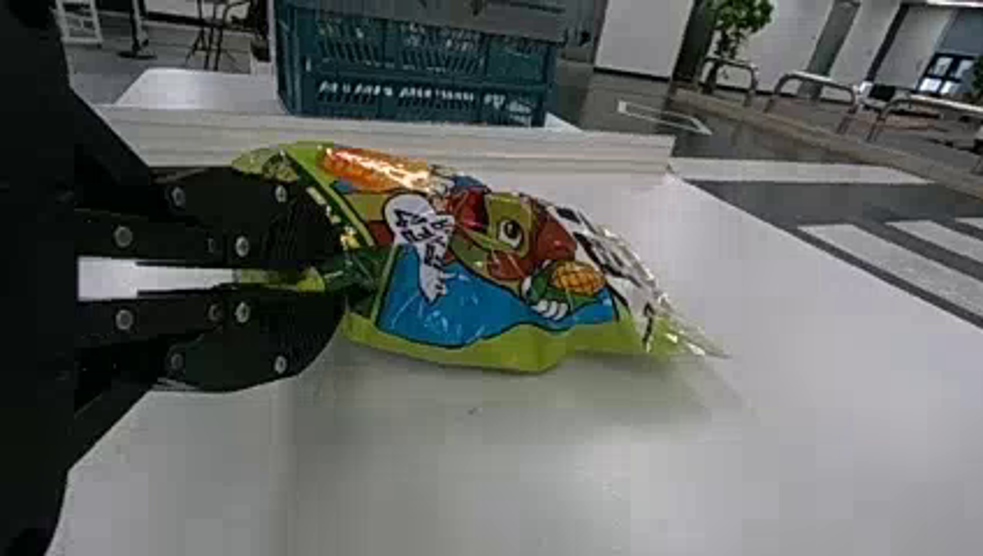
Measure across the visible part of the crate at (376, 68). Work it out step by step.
Actual size ≈ 31.1 cm
Edges: (276, 56), (552, 71)
Apparent size = sqrt((552 - 276)^2 + (71 - 56)^2) = 276 px
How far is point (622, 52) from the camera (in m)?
9.594
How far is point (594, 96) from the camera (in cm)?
715.8
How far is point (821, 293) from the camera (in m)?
0.375
